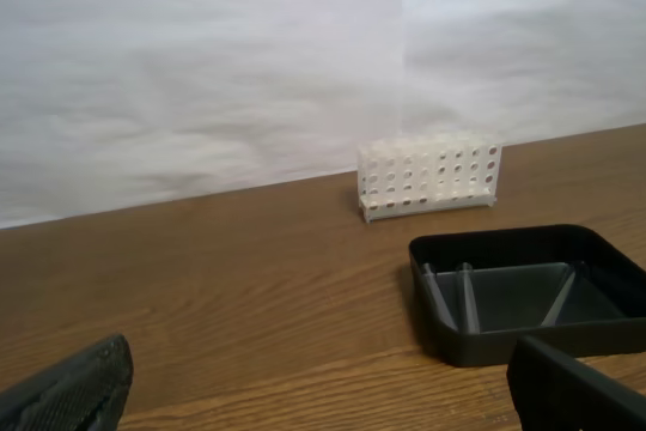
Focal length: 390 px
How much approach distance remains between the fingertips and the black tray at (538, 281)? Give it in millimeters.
~250 mm

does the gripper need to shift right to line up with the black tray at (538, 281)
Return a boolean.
true

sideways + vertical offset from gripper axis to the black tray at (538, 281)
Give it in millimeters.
right 213 mm, then down 154 mm

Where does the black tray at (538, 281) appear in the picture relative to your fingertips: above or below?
above

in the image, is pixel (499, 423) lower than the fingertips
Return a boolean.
true

